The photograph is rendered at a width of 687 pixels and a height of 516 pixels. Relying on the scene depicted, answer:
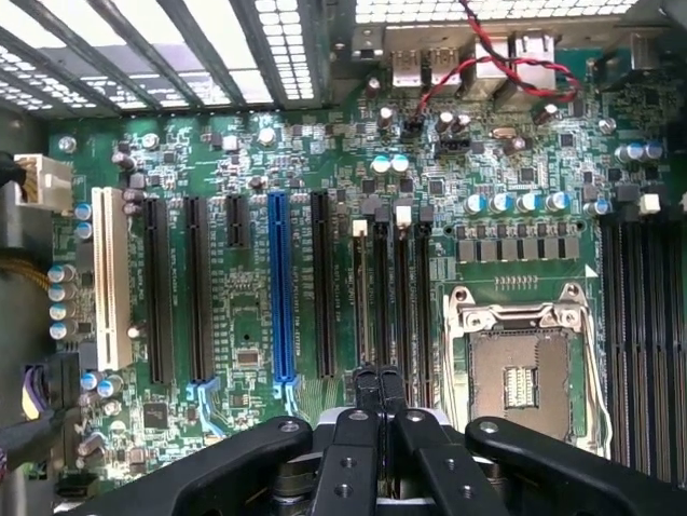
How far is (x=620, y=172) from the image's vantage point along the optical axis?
0.211 m

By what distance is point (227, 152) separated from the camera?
0.211 meters

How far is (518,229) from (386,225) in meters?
0.069

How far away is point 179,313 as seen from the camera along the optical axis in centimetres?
21.0

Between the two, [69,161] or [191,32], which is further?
[69,161]

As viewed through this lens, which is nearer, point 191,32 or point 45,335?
point 191,32

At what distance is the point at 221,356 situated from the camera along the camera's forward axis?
21.1cm

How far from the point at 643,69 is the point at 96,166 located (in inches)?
10.32

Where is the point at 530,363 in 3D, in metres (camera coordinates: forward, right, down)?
(0.209, 0.092, 0.052)

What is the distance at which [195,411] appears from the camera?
0.687 ft

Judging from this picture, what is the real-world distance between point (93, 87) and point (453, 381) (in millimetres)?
212

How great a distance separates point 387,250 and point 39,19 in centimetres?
15.7

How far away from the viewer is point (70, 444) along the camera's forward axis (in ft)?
0.659

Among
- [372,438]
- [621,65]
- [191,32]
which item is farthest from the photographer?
[621,65]

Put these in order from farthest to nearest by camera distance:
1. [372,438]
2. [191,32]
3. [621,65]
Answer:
[621,65] → [191,32] → [372,438]

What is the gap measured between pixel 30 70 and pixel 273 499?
177 millimetres

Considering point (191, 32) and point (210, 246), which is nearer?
point (191, 32)

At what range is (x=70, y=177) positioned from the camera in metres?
0.209

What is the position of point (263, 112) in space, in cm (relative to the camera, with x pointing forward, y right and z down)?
(21.2, -4.0, -7.3)

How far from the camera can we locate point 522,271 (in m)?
0.211

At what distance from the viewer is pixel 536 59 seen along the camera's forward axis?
0.599ft

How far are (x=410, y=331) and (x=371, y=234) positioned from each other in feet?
0.168

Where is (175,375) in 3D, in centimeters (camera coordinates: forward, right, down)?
(21.0, -8.4, 5.8)
